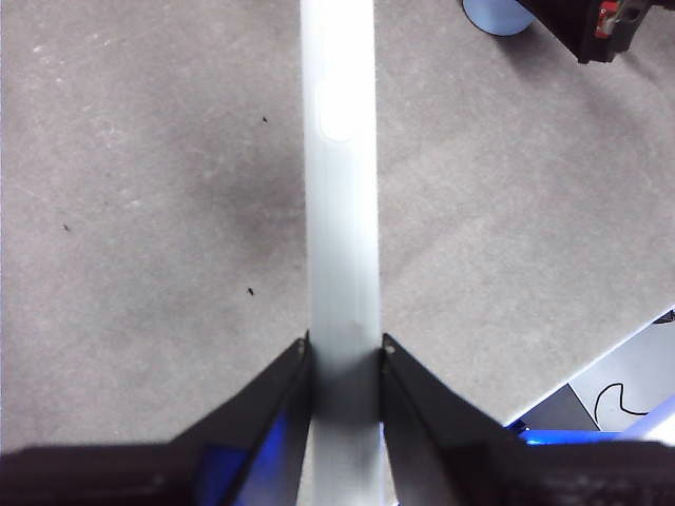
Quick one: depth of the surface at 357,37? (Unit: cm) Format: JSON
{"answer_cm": 11.5}

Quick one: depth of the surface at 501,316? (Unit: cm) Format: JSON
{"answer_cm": 31.2}

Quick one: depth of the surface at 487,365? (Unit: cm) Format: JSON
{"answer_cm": 30.4}

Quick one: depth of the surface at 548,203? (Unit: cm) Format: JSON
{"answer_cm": 33.4}

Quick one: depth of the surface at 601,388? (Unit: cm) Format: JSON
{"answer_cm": 104.5}

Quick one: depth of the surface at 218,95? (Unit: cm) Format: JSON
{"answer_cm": 33.8}

